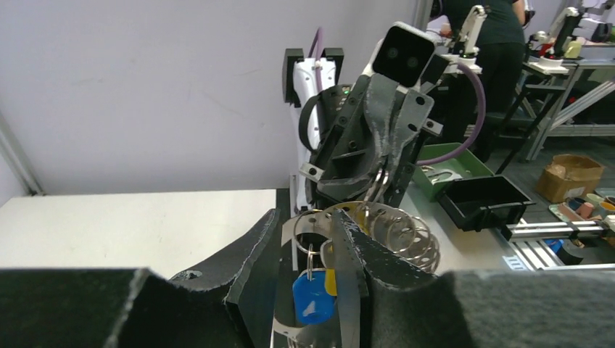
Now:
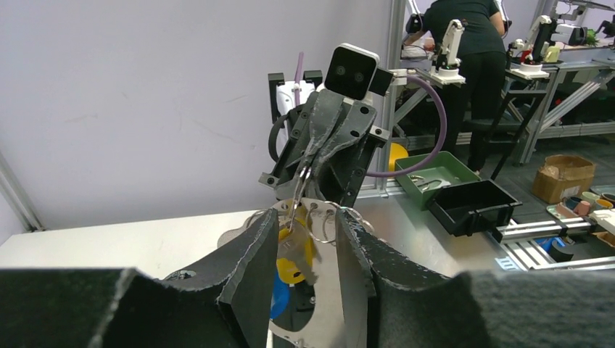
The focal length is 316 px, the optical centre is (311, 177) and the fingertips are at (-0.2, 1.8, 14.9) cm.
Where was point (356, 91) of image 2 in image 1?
[407, 78]
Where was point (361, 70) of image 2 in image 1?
[416, 55]
